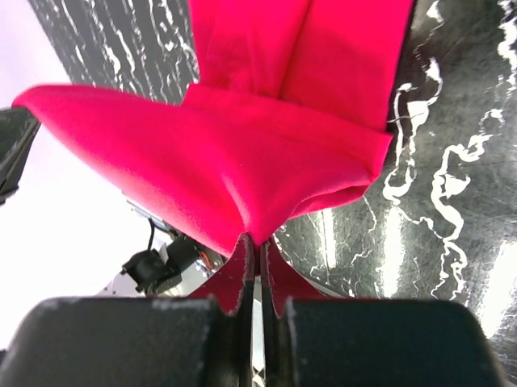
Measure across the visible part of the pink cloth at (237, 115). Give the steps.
True size ≈ 20.5 cm
Opposite edges: (106, 176), (401, 40)
Size in the image = √((401 − 106)² + (176 − 40)²) = 325 px
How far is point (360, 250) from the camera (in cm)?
34.3
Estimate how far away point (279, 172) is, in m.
0.17
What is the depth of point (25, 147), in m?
0.24
